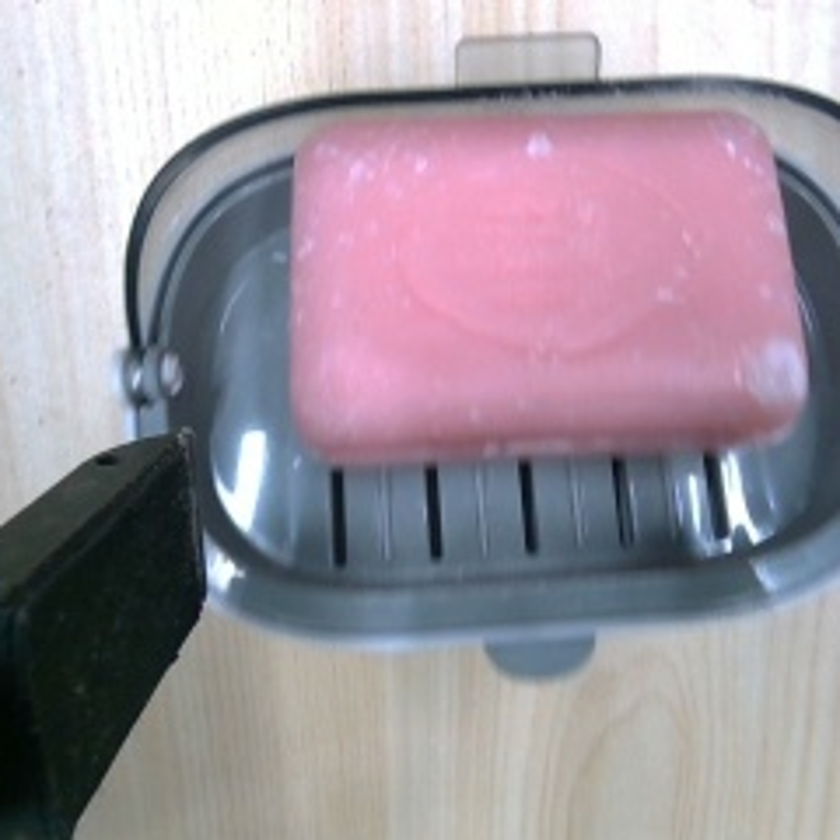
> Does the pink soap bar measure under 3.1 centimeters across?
No
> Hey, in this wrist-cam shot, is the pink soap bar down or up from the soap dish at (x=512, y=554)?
Up
